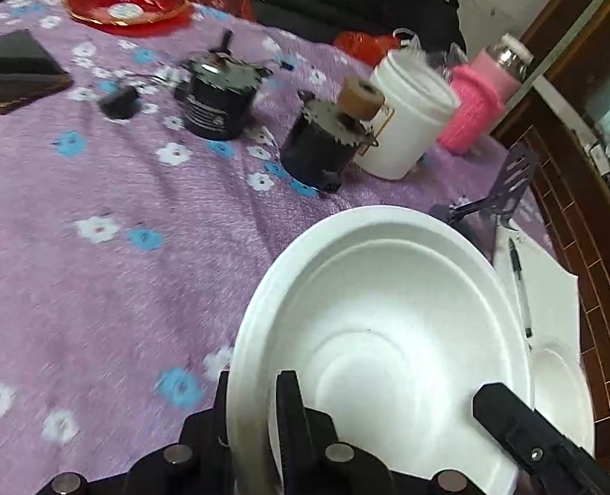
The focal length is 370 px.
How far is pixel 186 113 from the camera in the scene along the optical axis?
11.03 inches

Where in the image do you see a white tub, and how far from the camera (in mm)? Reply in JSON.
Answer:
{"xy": [407, 120], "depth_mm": 300}

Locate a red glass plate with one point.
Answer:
(131, 2)

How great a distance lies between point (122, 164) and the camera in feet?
0.784

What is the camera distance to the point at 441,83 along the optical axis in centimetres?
31.5

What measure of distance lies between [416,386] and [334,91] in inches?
14.03

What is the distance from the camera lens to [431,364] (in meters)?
0.160

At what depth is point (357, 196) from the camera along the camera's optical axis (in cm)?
32.6

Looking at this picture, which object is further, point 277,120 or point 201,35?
point 201,35

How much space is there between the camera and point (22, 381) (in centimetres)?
13.8

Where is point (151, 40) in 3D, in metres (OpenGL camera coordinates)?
(-0.163, 0.241, -0.339)

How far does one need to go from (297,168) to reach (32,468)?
0.280 meters

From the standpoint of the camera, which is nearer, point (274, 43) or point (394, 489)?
point (394, 489)

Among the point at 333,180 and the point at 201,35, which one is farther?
the point at 201,35

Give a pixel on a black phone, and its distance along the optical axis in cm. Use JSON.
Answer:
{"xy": [18, 70], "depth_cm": 24.0}

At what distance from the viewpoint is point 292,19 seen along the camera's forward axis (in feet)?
3.544

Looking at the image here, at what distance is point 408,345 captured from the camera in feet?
0.532

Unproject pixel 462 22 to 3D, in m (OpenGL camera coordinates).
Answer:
(0.747, 1.037, -1.329)

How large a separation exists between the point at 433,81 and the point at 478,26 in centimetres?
153.0

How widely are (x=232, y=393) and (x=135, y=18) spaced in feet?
1.517

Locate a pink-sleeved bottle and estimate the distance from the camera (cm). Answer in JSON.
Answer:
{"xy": [482, 97], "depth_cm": 39.8}
